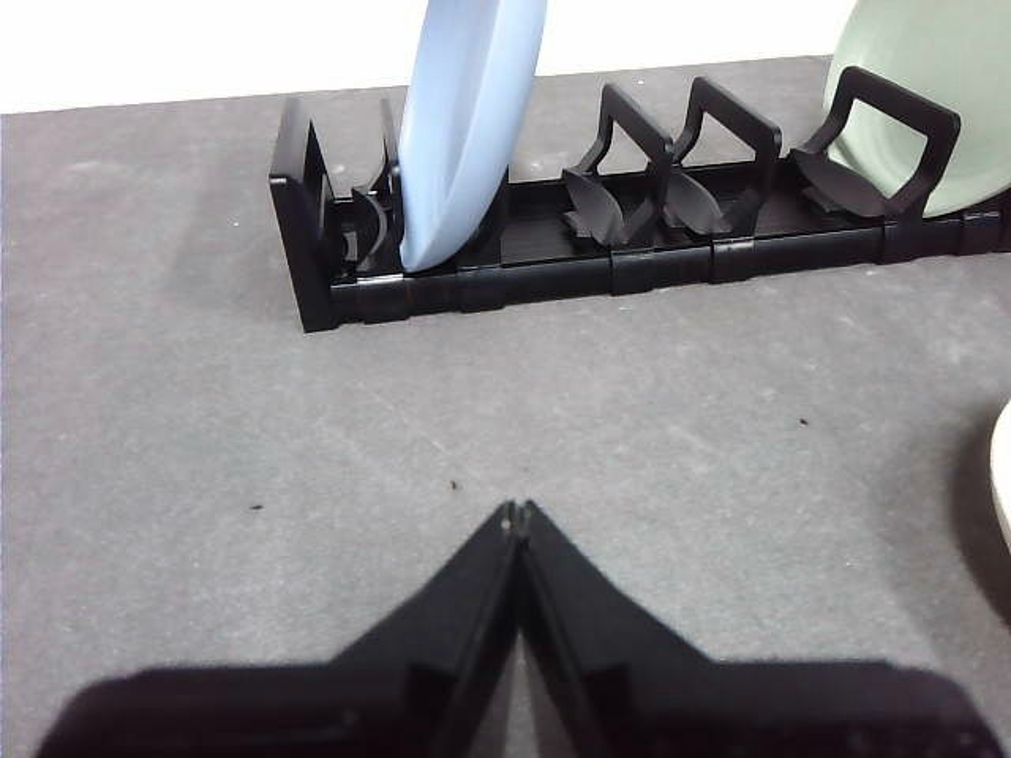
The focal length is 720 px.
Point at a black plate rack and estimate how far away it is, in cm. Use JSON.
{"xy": [585, 232], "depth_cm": 41.0}
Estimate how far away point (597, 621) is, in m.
0.087
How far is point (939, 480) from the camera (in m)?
0.273
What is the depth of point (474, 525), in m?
0.258
